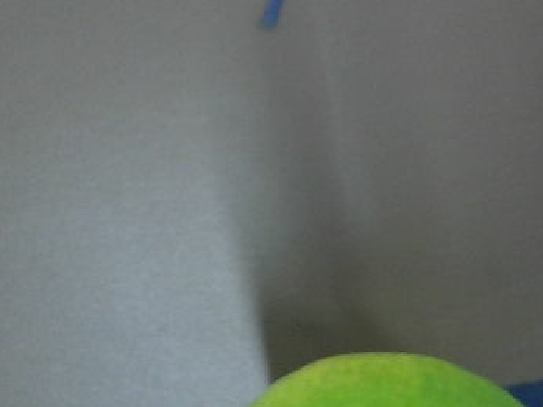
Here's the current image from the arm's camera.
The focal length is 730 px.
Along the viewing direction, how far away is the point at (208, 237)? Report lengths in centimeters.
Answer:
17.6
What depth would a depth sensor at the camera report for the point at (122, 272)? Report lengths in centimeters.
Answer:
18.0
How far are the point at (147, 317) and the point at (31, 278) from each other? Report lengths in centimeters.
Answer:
3.0
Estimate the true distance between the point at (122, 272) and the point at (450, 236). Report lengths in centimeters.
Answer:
8.0
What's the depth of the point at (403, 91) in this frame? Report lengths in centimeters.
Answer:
16.3
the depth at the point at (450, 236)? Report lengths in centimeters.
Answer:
16.7
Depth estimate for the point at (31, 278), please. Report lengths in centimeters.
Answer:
18.4
